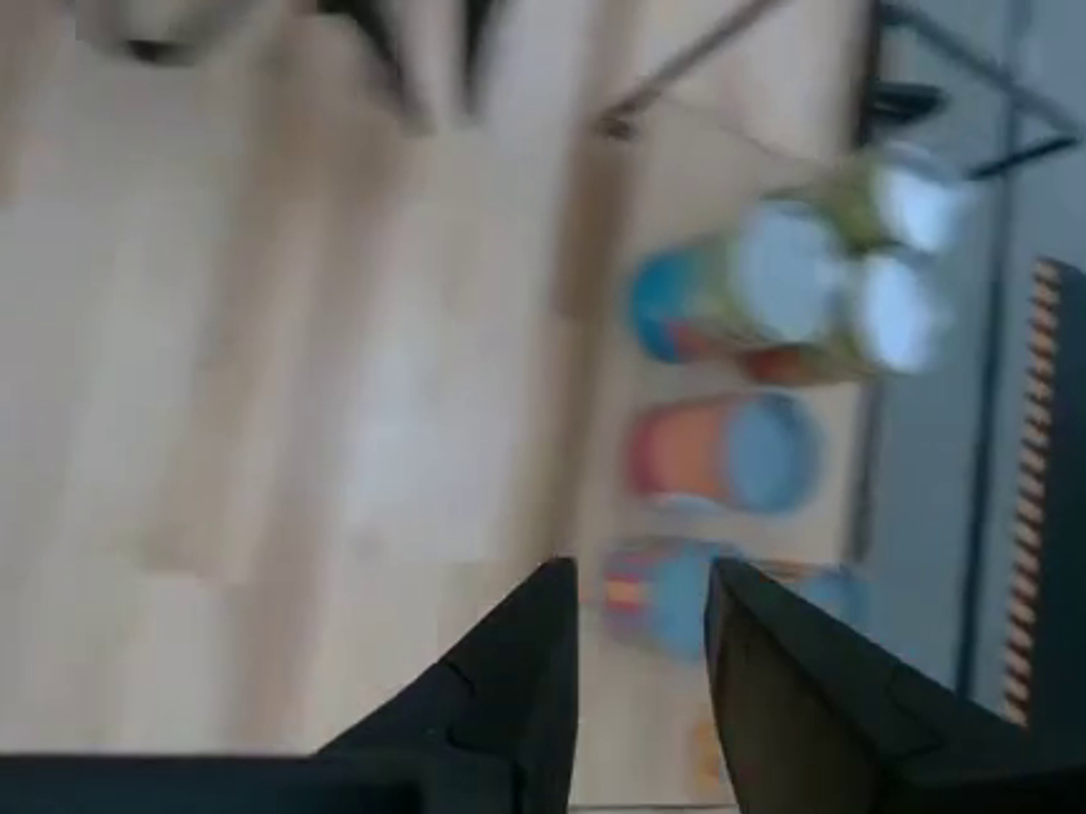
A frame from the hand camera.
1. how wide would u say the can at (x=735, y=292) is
Probably around 5.9 centimetres.
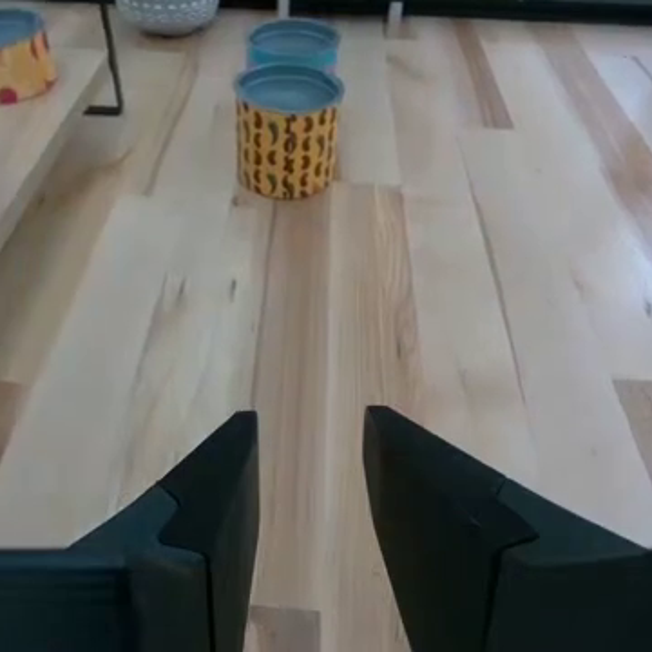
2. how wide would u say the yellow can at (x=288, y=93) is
Probably around 5.7 centimetres.
